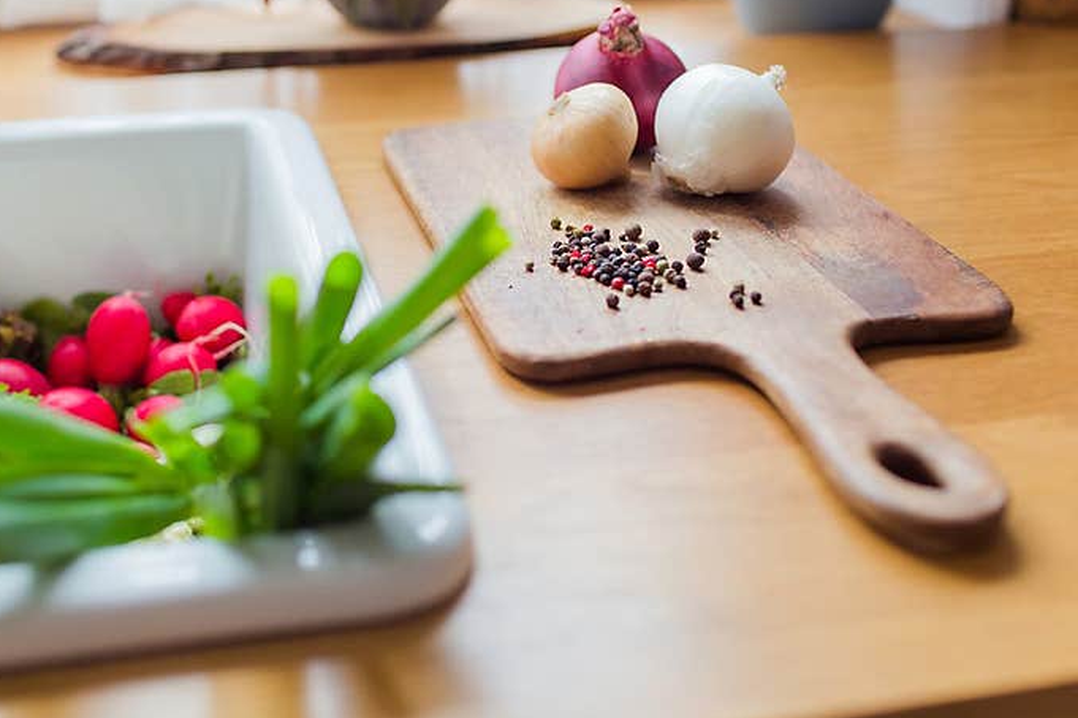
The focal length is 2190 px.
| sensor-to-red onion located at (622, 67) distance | 121.8 centimetres. |
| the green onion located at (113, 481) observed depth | 86.3 centimetres. |
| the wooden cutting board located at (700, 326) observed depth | 102.1 centimetres. |
